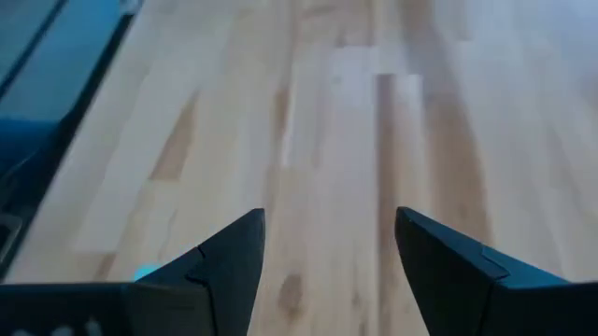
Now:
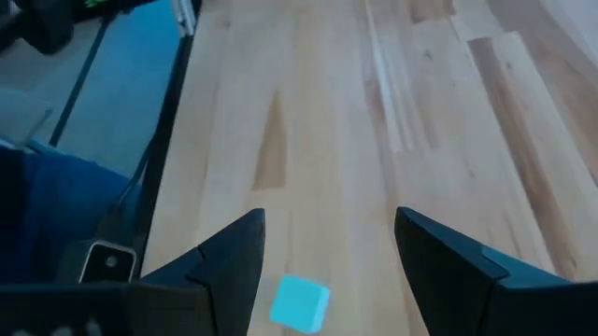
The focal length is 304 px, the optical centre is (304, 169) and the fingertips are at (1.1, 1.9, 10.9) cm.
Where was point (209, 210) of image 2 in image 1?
[107, 193]
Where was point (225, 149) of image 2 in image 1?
[135, 136]
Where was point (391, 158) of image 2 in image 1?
[278, 171]
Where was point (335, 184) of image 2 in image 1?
[224, 186]
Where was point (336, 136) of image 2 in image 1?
[237, 142]
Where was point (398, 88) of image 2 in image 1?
[303, 106]
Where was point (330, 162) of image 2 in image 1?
[224, 166]
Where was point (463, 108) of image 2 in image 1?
[351, 136]
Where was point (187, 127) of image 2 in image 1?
[106, 108]
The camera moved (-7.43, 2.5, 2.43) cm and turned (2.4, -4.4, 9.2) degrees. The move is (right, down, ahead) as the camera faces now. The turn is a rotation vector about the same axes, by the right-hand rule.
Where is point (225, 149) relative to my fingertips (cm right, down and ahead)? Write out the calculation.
In image 1: (135, 136)
Lens distortion: small
Without the rotation = (135, 136) rotated by (-2.4, 4.4, -9.2) degrees = (163, 174)
Parallax in x = 163 - 225 = -62 px
Pixels from centre = 163 - 304 = -141 px
Depth = (focal length * move right - pixels from centre * move ahead) / parallax = (304 * (-7.43) - (-141) * 2.43) / (-62) = (-2258.72 - (-342.63)) / (-62) = -1916.09 / (-62) = 30.9 cm
Right of the camera = (x - centre x) * depth / focal length = (225 - 304) * 30.9 / 304 = -8.0 cm
Down from the camera = (y - centre y) * depth / focal length = (149 - 169) * 30.9 / 304 = -2.0 cm
Offset = (right, down, depth) - fingertips = (-8.0, -2.0, 30.9) - (1.1, 1.9, 10.9) = (-9.1, -3.9, 20.0) cm
Between the fingers? no
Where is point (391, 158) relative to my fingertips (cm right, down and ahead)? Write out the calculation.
In image 1: (278, 171)
Lens distortion: small
Without the rotation = (278, 171) rotated by (-2.4, 4.4, -9.2) degrees = (303, 186)
Parallax in x = 303 - 391 = -88 px
Pixels from centre = 303 - 304 = -1 px
Depth = (focal length * move right - pixels from centre * move ahead) / parallax = (304 * (-7.43) - (-1) * 2.43) / (-88) = (-2258.72 - (-2.43)) / (-88) = -2256.29 / (-88) = 25.6 cm
Right of the camera = (x - centre x) * depth / focal length = (391 - 304) * 25.6 / 304 = 7.3 cm
Down from the camera = (y - centre y) * depth / focal length = (158 - 169) * 25.6 / 304 = -0.9 cm
Offset = (right, down, depth) - fingertips = (7.3, -0.9, 25.6) - (1.1, 1.9, 10.9) = (6.2, -2.8, 14.7) cm
Between the fingers? no
